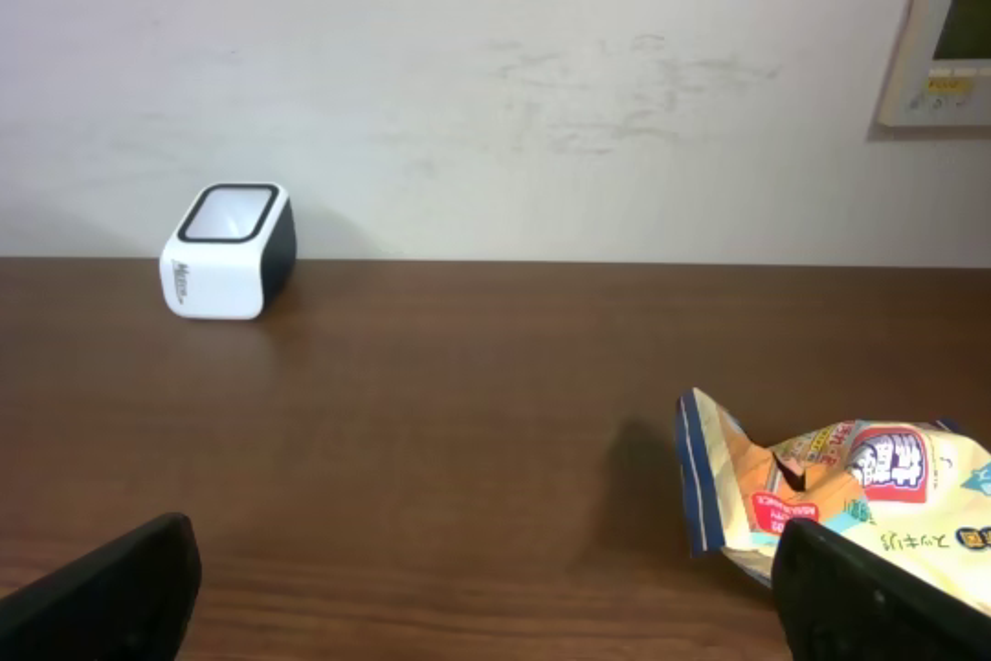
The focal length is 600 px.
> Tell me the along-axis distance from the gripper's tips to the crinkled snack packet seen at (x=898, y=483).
About 0.154 metres, forward only.
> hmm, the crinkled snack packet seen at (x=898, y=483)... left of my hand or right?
For the crinkled snack packet seen at (x=898, y=483), it's right.
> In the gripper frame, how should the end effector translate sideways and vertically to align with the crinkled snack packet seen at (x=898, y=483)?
The alignment correction needed for the crinkled snack packet seen at (x=898, y=483) in the gripper frame is 0.196 metres to the right and 0.112 metres down.
